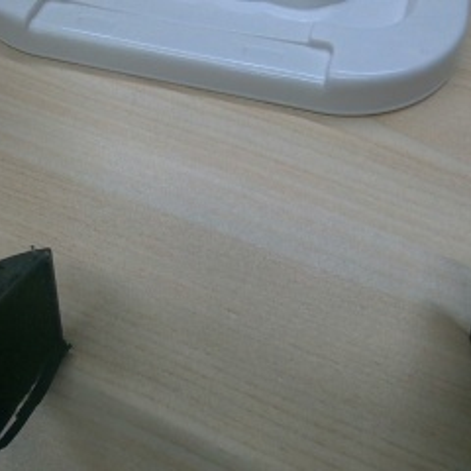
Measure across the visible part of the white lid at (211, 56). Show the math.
True size ~ 12.6 cm
Edge pixels: (44, 56), (454, 56)
Apparent size = 454 - 44 = 410 px
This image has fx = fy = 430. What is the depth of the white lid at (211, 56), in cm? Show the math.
Depth = focal length * true size / apparent size = 430 * 12.6 / 410 = 13.2 cm
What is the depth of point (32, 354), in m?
0.074
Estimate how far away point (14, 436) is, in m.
0.086
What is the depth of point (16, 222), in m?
0.111
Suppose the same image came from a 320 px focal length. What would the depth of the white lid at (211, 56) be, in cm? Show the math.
Depth = focal length * true size / apparent size = 320 * 12.6 / 410 = 9.8 cm
